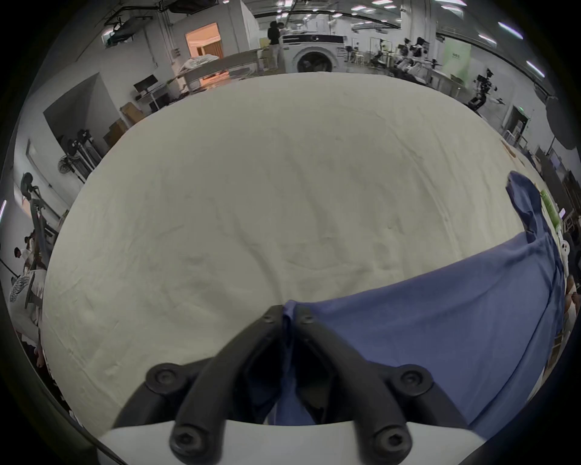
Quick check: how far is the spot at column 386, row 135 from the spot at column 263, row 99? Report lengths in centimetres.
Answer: 29.8
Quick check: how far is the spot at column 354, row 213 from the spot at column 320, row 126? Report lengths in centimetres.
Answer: 15.3
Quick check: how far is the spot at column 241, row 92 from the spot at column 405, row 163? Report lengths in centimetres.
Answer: 50.9
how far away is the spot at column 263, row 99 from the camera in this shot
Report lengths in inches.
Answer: 12.9
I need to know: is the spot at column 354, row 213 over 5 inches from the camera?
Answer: yes
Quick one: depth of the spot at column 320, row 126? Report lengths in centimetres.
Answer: 22.6
